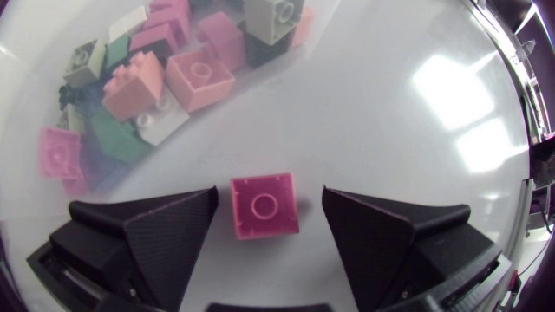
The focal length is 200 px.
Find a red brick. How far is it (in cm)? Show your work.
Location: (264, 204)
Endpoints: (232, 209), (295, 203)
Size in pixels = √((295 - 232)² + (209 - 203)²) = 63 px
Physical size ≈ 3.2 cm
Depth = focal length × physical size / size in pixels = 200 × 3.2 / 63 = 10.2 cm
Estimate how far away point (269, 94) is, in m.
0.134
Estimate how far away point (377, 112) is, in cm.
13.5
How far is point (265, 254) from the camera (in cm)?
10.6
